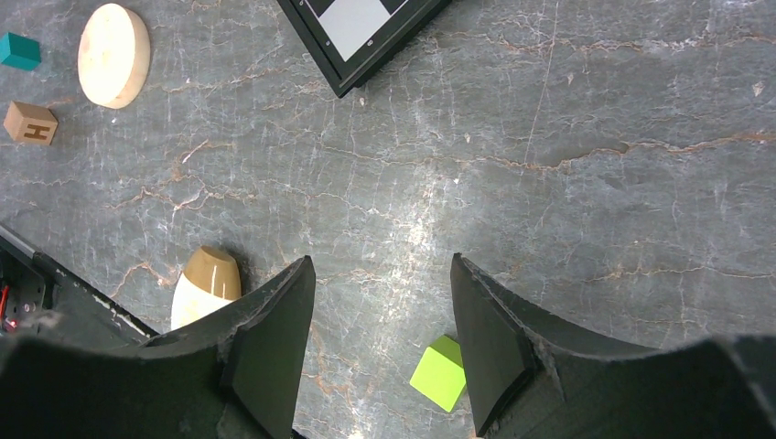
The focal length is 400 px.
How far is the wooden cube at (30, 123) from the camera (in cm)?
41.1
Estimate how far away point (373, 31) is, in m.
0.22
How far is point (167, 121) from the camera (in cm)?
33.2
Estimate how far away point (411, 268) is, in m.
0.23
